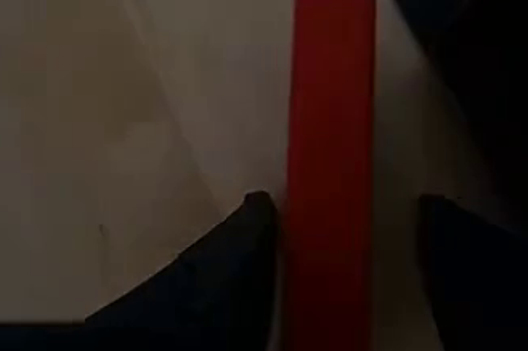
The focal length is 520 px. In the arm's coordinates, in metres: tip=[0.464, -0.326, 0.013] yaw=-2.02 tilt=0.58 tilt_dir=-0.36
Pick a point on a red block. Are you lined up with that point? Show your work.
Red block: pixel (326, 303)
Spot straight below the gripper: (354, 223)
Offset right in the picture ≈ -0.006 m
Offset up in the picture ≈ -0.015 m
Picture right, in the arm's axes = (cos(yaw), sin(yaw)) = (cos(-2.02), sin(-2.02)) = (-0.434, -0.901)
Picture up, in the arm's axes = (-sin(yaw), cos(yaw)) = (0.901, -0.434)
Move = offset right * picture right + offset up * picture up = -0.006 * (-0.434, -0.901) + (-0.015) * (0.901, -0.434) = (-0.011, 0.012) m
New position = tip + move = (0.464, -0.326) + (-0.011, 0.012) = (0.453, -0.314) m
Length of the move = sqrt((-0.011)^2 + 0.012^2) = 0.016 m
Lined up (within 0.02 m)? 0.016 < 0.02, so yes
